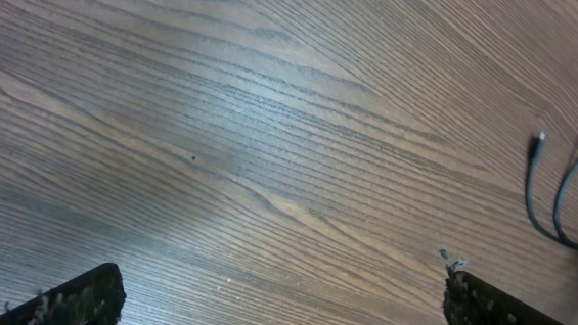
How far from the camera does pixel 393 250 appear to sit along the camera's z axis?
0.335m

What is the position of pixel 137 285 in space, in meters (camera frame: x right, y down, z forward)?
(-0.120, 0.098, 0.260)

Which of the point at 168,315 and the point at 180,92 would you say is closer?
the point at 180,92

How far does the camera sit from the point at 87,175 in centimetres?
23.7

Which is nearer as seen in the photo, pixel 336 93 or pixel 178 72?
pixel 178 72

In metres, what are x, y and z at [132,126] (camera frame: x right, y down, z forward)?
(-0.114, -0.026, 0.241)

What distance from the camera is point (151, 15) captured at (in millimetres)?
235

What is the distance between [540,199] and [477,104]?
15.9 centimetres

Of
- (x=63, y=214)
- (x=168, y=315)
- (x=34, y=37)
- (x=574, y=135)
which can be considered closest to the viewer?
(x=34, y=37)

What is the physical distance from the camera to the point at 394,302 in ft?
1.136

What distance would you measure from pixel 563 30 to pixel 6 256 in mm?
556

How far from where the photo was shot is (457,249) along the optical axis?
364 mm

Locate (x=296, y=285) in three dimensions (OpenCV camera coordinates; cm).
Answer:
(0.7, 11.4, 30.6)

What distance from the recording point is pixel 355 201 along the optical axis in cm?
31.2

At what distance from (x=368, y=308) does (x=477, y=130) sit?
0.216 m

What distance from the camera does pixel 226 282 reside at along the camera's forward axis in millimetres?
283

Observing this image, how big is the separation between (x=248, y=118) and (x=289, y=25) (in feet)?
0.266

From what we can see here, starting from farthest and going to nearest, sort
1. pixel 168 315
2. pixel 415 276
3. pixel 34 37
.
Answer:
pixel 415 276
pixel 168 315
pixel 34 37

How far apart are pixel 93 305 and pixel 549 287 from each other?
53.5cm

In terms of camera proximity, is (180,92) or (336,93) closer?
(180,92)

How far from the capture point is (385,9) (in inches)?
11.45

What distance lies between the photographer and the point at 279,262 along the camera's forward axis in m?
0.296

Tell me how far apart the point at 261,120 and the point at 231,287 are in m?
0.146
